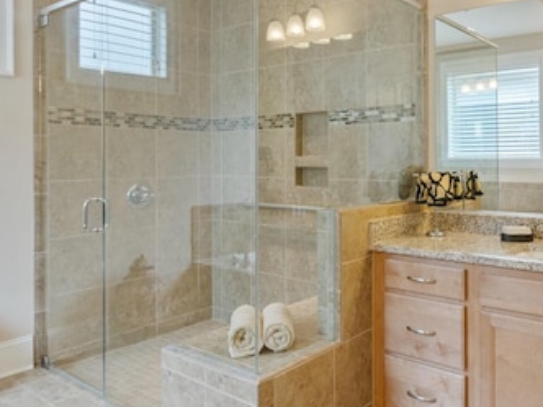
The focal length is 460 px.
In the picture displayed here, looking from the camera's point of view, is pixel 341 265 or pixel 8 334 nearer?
pixel 341 265

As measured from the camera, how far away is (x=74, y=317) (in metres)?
3.14

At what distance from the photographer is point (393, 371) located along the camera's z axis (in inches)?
81.2

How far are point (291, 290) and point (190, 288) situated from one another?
96 cm

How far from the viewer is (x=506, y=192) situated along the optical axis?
2163mm

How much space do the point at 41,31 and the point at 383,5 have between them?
2004 millimetres

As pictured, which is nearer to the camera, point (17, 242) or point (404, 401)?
point (404, 401)

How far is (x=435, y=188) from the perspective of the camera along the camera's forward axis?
2.30 metres

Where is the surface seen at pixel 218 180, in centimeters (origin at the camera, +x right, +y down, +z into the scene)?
(-29, -15, 288)

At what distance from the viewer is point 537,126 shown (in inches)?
80.0

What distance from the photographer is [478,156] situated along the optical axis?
2.28 m

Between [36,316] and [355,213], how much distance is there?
2118 mm

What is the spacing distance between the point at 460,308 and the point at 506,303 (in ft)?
0.64

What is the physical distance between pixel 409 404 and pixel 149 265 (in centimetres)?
185

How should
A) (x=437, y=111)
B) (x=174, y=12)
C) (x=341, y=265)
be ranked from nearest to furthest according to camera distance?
(x=341, y=265) → (x=437, y=111) → (x=174, y=12)

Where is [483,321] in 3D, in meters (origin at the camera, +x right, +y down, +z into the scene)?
(0.84, 0.47, 1.74)

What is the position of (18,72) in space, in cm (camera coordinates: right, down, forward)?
(-138, -76, 294)

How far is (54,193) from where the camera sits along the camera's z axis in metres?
3.09

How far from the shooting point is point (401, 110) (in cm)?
250

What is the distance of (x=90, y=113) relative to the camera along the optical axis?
9.91 ft

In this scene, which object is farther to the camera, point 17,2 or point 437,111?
point 17,2

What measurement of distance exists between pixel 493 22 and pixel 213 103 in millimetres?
1668

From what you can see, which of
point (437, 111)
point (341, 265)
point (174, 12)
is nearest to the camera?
point (341, 265)
